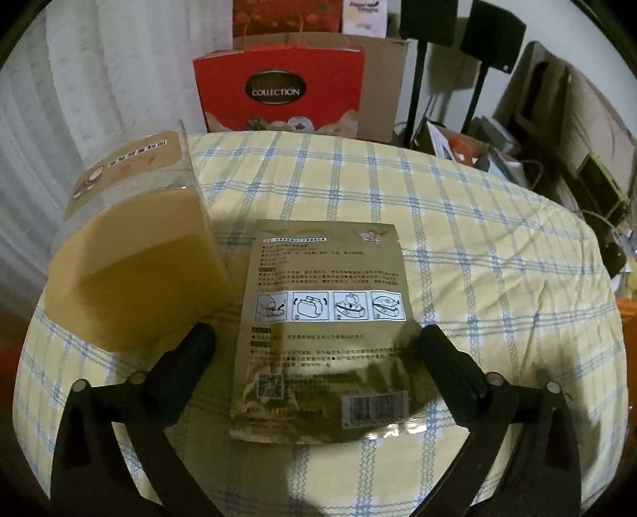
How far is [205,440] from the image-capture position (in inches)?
3.03

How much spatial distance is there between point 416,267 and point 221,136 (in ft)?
0.712

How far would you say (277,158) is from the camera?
7.48 inches

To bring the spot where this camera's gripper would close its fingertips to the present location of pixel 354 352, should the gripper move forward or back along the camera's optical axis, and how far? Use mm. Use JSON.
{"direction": "back", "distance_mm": 26}

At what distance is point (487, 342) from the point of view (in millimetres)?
105

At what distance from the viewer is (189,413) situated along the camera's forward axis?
84 mm

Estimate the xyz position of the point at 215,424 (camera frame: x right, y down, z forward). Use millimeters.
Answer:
(-45, 75, 82)

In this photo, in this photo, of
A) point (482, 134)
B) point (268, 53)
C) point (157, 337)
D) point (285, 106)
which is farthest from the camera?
point (482, 134)

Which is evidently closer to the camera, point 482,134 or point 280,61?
point 280,61

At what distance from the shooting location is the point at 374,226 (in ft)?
0.487

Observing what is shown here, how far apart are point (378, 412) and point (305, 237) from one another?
101 millimetres

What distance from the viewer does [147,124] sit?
9.23 inches

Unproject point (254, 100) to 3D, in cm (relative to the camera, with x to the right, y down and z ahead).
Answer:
(-12.0, -30.1, 39.6)

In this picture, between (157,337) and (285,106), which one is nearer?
(157,337)

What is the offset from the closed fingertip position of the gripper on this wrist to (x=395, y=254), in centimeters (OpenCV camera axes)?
(4.6, -3.6, 0.6)

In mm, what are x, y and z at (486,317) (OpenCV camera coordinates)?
(97, 36, 113)

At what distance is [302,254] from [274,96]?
1.317ft

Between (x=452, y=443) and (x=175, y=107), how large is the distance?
1.504ft

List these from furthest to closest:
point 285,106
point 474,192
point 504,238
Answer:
point 285,106, point 474,192, point 504,238

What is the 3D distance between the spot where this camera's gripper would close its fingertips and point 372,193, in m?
0.095

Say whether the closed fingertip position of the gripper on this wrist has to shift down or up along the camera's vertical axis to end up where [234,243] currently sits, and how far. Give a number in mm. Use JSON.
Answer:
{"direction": "up", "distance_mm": 42}

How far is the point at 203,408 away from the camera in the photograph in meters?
0.086

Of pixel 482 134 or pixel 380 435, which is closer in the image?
pixel 380 435

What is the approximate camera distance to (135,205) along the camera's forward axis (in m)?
0.073

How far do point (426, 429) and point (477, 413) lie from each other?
43 mm

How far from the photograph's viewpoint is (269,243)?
139mm

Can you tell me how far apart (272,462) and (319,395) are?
0.039 meters
